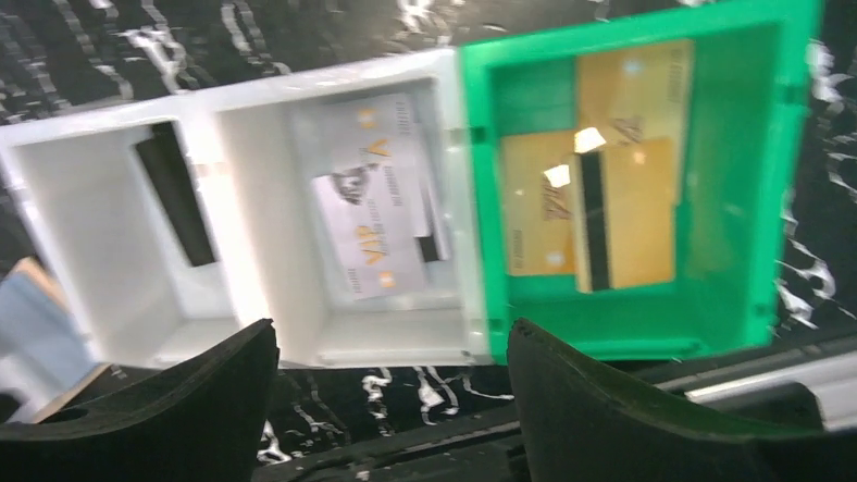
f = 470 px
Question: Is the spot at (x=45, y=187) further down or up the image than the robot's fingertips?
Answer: Up.

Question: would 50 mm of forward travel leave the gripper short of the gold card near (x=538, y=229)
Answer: Yep.

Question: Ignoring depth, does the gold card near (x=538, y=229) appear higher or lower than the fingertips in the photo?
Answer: Higher.

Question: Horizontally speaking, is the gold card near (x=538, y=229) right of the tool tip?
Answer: Yep.

